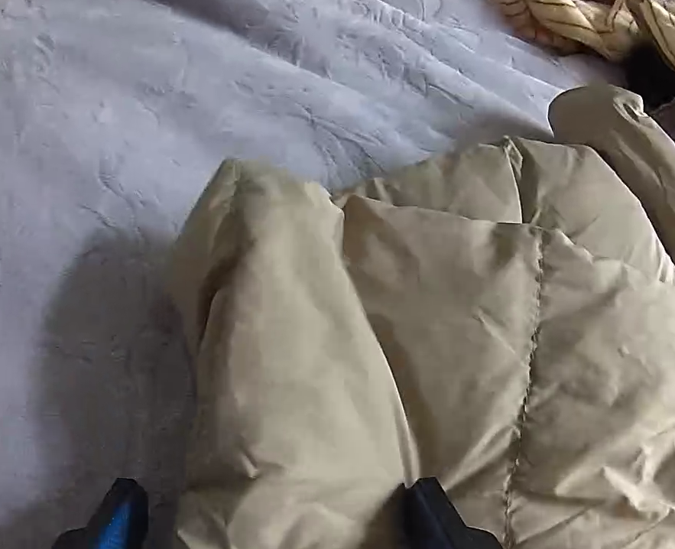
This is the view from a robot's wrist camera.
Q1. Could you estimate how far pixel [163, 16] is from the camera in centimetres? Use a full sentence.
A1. The range from the camera to pixel [163, 16] is 24.9 cm.

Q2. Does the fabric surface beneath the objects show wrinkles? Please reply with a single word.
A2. Yes

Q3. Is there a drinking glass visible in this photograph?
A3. No, there is not.

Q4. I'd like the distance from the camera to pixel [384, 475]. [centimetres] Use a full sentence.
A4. Relative to the camera, pixel [384, 475] sits at a depth of 9.9 cm.

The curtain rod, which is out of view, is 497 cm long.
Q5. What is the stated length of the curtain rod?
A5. 497 cm

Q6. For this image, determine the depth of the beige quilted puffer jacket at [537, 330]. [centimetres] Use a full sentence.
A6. From where the picture was taken, the beige quilted puffer jacket at [537, 330] is about 12.5 cm away.

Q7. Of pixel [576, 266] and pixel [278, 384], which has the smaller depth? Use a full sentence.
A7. Of pixel [576, 266] and pixel [278, 384], the camera is closer to pixel [278, 384].

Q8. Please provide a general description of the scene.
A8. A beige, padded item with stitched seams lies on a crinkled, pale grey-blue fabric surface. Two dark gripper tips, one with a blue area, extend into view from the bottom edge. A striped, yellowish fabric item and something dark are partly visible in the upper right corner.

